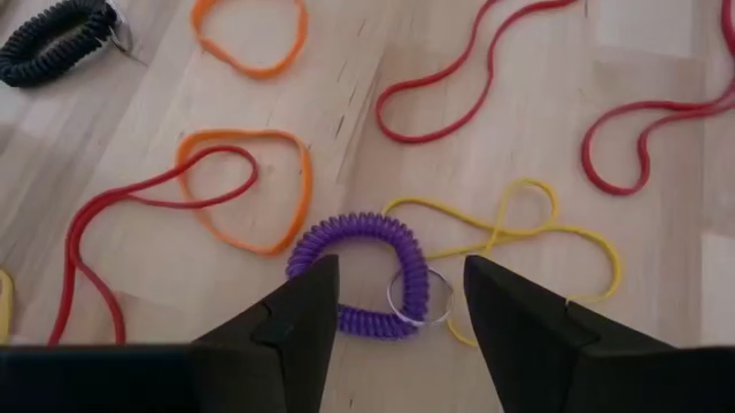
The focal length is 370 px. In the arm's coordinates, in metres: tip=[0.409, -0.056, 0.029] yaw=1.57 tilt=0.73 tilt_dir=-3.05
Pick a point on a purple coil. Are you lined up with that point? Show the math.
Purple coil: at (365, 322)
Spot straight below the gripper: (405, 290)
Error right in the image ~ -0.015 m
Error up in the image ~ -0.011 m
Image right, in the arm's axes = (cos(yaw), sin(yaw)) = (cos(1.57), sin(1.57)) = (0.001, 1.000)
Image up, in the arm's axes = (-sin(yaw), cos(yaw)) = (-1.000, 0.001)
Move = error right * image right + error up * image up = -0.015 * (0.001, 1.000) + (-0.011) * (-1.000, 0.001) = (0.011, -0.015) m
Target = tip + move = (0.409, -0.056) + (0.011, -0.015) = (0.420, -0.071) m
Distance to move = sqrt(0.011**2 + (-0.015)**2) = 0.019 m
Lined up (within 0.02 m)? 0.019 < 0.02, so yes
